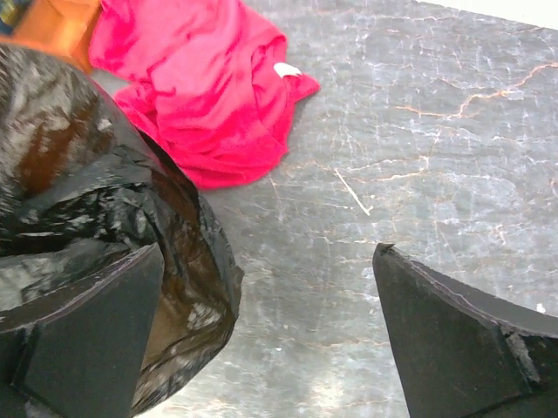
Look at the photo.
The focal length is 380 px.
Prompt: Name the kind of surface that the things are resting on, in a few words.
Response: A grey, marble-patterned surface with veins

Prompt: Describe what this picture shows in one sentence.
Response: Two dark gripper fingers reach over a grey, marble-patterned surface with a crumpled black plastic bag on the left, a bright pinkish-red cloth behind it, and part of an orange object in the top left corner.

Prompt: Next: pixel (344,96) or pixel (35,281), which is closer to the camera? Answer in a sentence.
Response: For pixel (344,96) versus pixel (35,281), closer to the camera is pixel (35,281).

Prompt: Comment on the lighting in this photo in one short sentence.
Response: The scene is brightly lit, with shiny reflections on the plastic and a soft glare on the surface.

